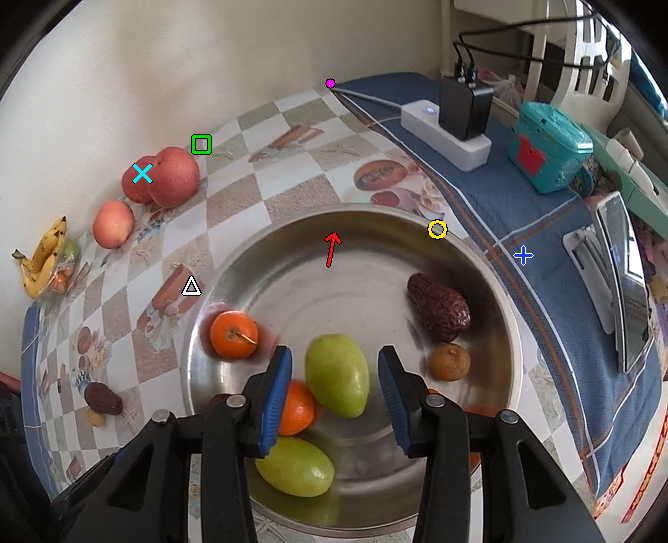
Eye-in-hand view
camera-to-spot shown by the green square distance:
33.6 centimeters
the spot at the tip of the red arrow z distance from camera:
20.0 centimeters
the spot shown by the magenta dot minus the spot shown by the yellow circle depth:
18.7 centimeters
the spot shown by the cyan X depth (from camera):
26.6 centimeters
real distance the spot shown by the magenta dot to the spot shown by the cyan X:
35.0 centimeters
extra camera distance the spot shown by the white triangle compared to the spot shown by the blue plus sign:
4.9 centimeters
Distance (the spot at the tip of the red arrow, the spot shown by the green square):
32.5 centimeters
